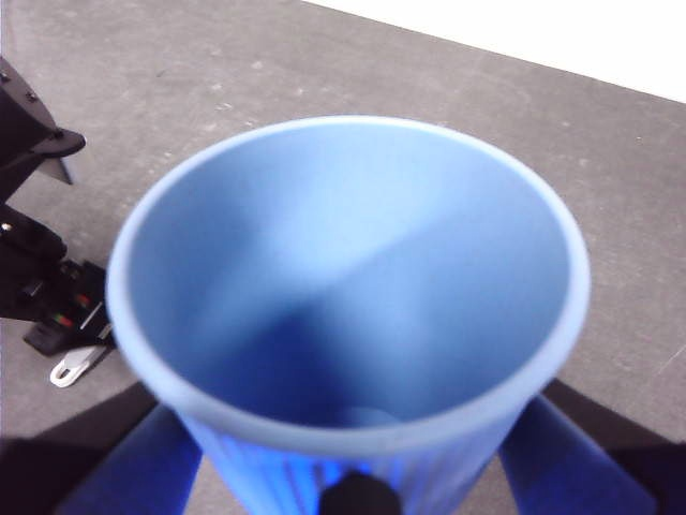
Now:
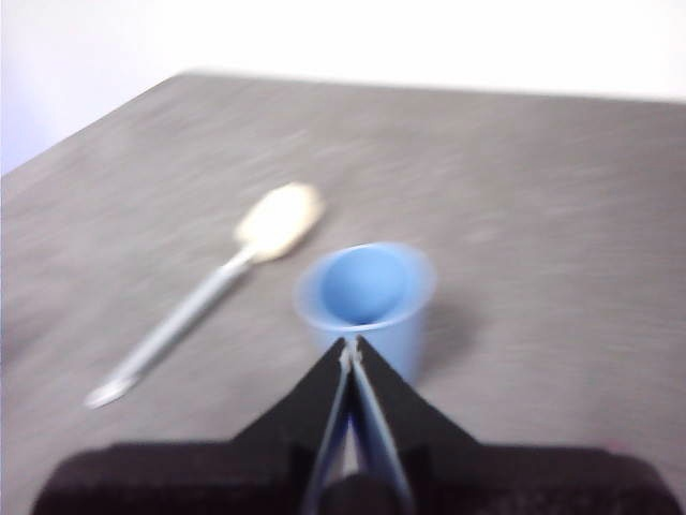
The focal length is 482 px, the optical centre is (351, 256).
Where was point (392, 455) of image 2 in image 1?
on the gripper
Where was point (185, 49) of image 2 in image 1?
out of view
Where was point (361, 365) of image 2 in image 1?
on the gripper
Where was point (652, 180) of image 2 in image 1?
[638, 188]
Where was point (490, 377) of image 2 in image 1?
hidden
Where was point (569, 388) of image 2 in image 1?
hidden
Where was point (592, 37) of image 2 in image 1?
[596, 20]
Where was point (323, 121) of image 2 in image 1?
[295, 58]
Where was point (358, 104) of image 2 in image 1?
[335, 43]
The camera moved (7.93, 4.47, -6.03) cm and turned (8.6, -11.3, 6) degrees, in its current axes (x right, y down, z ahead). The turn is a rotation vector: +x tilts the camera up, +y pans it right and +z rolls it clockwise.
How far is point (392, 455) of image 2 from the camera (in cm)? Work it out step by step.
Same point in image 1: it moves with the camera, so can't triangulate
Depth ≈ 7.9 cm
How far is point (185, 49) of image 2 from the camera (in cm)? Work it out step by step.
Same point in image 1: out of view, so can't triangulate
Depth ≈ 97.1 cm
